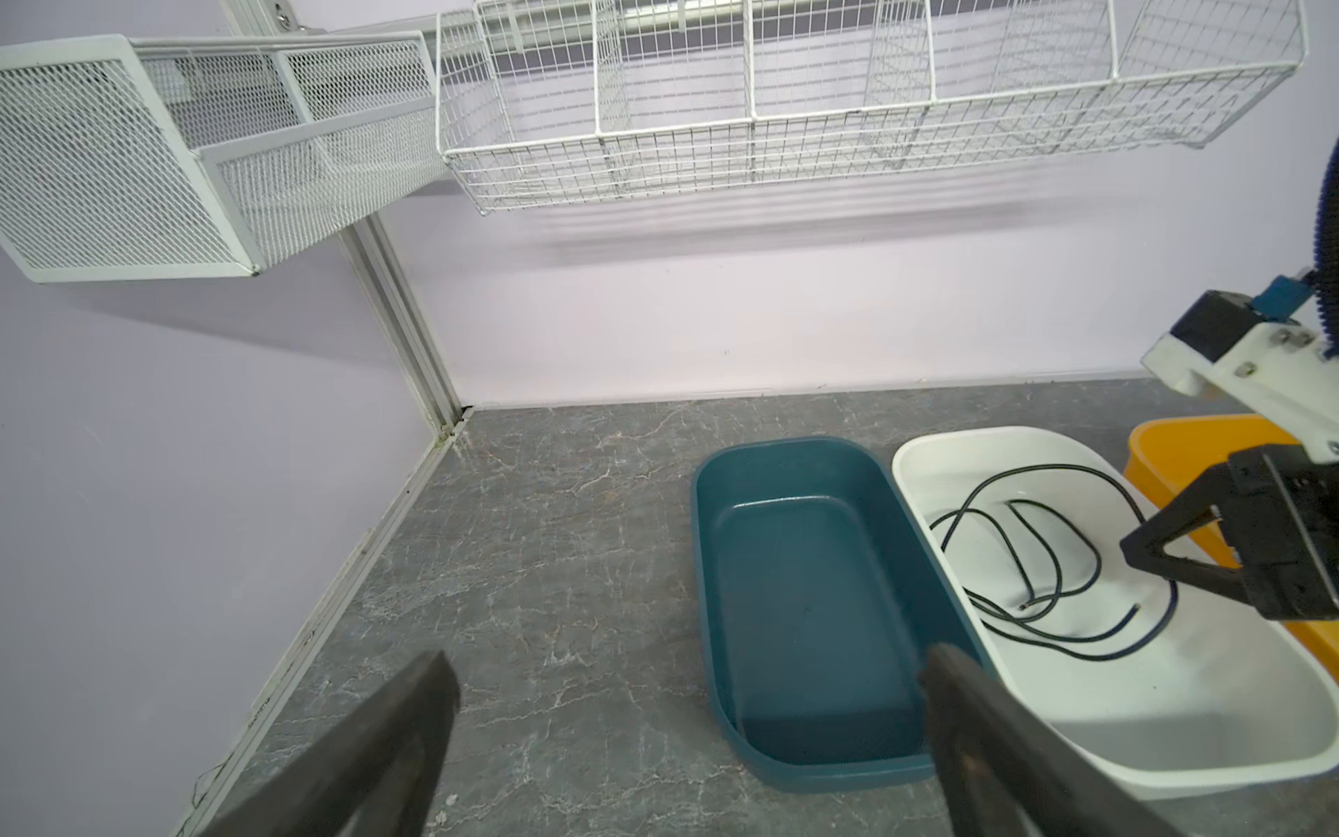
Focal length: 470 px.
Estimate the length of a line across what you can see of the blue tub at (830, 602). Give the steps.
Real size ≈ 24.8 cm
Opposite edges: (821, 437), (860, 787)
Size in pixels = √((860 − 821)² + (787 − 437)²) = 352 px
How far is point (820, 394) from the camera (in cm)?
58.7
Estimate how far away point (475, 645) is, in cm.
38.3
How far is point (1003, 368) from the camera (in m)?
0.595
